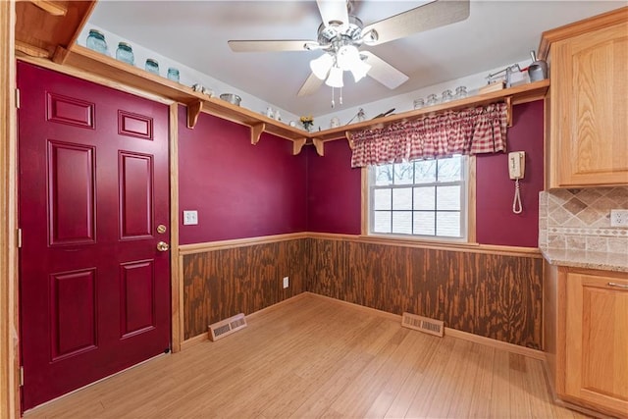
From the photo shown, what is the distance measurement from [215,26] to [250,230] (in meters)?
1.87

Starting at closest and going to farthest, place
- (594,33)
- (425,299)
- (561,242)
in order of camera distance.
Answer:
1. (594,33)
2. (561,242)
3. (425,299)

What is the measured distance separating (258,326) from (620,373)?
2.63 meters

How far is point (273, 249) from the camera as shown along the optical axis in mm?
3166

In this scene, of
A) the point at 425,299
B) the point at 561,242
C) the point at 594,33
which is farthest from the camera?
the point at 425,299

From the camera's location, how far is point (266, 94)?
3031 mm

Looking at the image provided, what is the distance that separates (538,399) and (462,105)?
2.25m

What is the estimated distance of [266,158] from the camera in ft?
10.2

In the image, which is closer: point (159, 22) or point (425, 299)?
point (159, 22)

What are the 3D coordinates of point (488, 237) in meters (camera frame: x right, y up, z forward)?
(1.59, -0.26, 2.40)

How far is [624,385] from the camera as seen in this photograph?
4.78 ft

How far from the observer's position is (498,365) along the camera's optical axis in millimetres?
2047

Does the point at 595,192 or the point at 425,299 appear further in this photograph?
the point at 425,299

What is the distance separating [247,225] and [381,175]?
5.46 feet

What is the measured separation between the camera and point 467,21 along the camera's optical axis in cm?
183

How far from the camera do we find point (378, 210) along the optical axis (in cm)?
316

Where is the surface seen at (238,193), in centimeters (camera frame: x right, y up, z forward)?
(-81, 17, 281)

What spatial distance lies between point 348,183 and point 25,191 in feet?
9.15

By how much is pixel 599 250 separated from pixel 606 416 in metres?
1.05

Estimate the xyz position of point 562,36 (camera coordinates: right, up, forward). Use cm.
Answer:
(166, 115, 175)

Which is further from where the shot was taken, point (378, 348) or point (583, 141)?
point (378, 348)

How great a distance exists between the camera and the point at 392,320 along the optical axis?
2875mm

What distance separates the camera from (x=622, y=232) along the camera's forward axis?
6.05 feet
